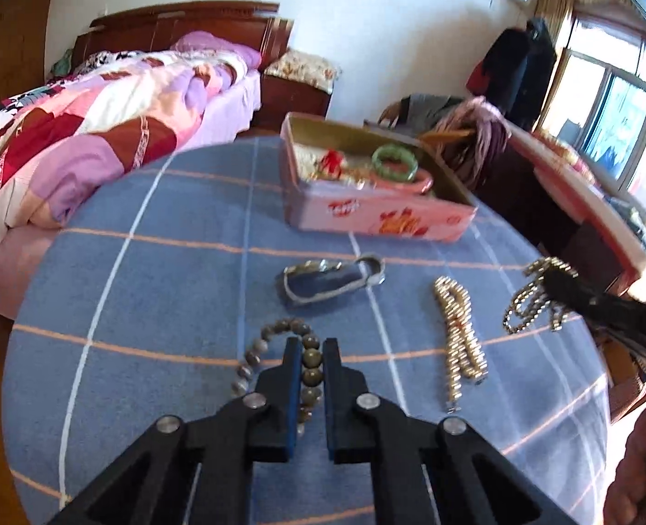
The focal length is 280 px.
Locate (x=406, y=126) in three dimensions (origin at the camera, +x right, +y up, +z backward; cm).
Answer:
(45.8, 73.9, -135.5)

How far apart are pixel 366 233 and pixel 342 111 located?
233.6 centimetres

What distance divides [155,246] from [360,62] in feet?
7.939

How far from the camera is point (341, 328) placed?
176mm

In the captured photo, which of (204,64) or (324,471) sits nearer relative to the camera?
(324,471)

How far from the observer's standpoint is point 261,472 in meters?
0.102

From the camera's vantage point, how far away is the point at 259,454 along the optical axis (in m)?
0.061

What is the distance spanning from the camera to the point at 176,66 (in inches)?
27.69

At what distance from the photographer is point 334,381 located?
8.7cm

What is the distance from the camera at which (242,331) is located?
0.511ft

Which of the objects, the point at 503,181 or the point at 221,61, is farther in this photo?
the point at 503,181

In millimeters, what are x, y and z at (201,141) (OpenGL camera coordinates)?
(-407, 415, -829)

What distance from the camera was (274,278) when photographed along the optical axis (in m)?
0.192

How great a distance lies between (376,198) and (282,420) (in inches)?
7.71

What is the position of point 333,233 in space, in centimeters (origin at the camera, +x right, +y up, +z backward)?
(0.9, 2.6, -24.6)

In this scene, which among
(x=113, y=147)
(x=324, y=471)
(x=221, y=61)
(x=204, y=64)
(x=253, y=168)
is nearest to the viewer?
(x=324, y=471)

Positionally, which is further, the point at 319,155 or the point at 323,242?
the point at 319,155

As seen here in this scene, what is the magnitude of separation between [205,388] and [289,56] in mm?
2231

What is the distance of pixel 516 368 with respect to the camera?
18.4cm

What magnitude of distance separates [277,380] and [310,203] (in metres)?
0.158

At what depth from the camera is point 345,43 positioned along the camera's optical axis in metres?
1.768

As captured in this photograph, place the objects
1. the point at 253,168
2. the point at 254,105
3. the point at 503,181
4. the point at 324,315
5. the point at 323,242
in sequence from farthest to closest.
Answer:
the point at 254,105 > the point at 503,181 > the point at 253,168 > the point at 323,242 > the point at 324,315

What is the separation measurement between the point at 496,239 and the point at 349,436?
35.3 centimetres
